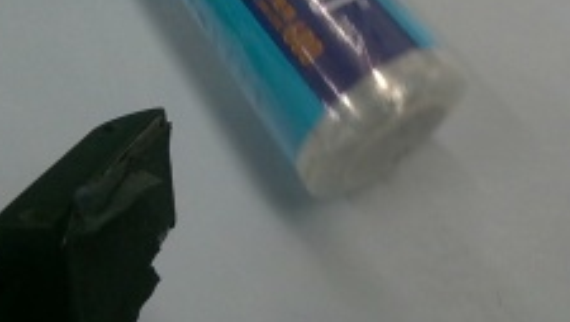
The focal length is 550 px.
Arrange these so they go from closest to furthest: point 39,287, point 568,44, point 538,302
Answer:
point 39,287
point 538,302
point 568,44

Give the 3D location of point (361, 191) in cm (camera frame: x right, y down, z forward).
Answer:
(2.7, 1.0, 19.1)

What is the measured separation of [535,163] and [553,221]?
0.022m

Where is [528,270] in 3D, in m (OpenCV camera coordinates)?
(0.080, 0.036, 0.176)

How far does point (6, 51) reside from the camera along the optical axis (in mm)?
222

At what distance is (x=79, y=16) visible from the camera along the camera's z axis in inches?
8.90

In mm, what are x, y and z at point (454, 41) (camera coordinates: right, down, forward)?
(68, -48, 212)

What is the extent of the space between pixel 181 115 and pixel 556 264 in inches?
5.52

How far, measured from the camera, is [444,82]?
0.152 m

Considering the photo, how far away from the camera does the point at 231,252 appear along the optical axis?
0.609 ft

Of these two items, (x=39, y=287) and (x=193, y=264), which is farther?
(x=193, y=264)

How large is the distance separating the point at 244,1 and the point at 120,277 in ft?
0.344

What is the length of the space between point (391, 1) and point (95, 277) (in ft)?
0.385

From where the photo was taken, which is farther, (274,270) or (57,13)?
(57,13)

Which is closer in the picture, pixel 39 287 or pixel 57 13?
pixel 39 287

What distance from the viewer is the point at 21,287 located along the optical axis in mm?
70

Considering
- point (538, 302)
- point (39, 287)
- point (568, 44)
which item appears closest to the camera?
point (39, 287)

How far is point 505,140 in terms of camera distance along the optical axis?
0.194 meters

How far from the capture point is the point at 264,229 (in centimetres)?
18.8

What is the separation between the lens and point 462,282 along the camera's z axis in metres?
0.176

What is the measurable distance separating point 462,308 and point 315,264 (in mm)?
48

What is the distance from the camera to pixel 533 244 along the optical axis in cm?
17.9
